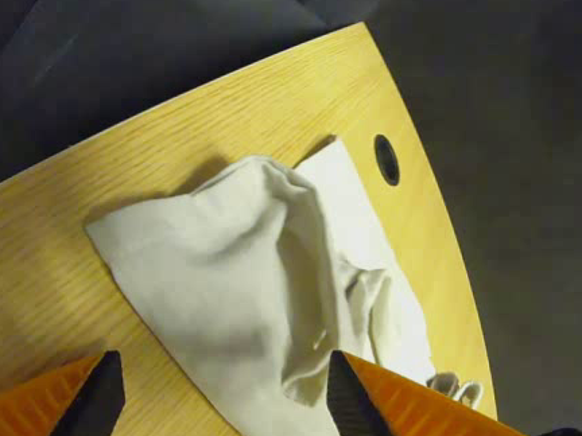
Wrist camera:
closer one? the point at (332, 390) / the point at (280, 265)
(a) the point at (332, 390) (b) the point at (280, 265)
a
Work out how far the point at (395, 403) is from the camera's viewpoint.
(a) 441 mm (b) 221 mm (c) 881 mm (d) 111 mm
d
What's the z-distance of the point at (224, 368) from the camera?
(a) 82 mm (b) 38 mm (c) 180 mm (d) 393 mm
c
So is the point at (299, 284) further from the camera than 300 mm, would you say?
(a) No (b) Yes
a
Estimate how far from the lens the point at (179, 98) is.
(a) 104 mm (b) 205 mm
b
depth from camera for the point at (144, 260)
(a) 163 mm (b) 23 mm (c) 44 mm (d) 85 mm
a
I'd like to know the distance between the point at (299, 284) and the point at (144, 260).
(a) 274 mm (b) 184 mm (c) 124 mm (d) 83 mm
d
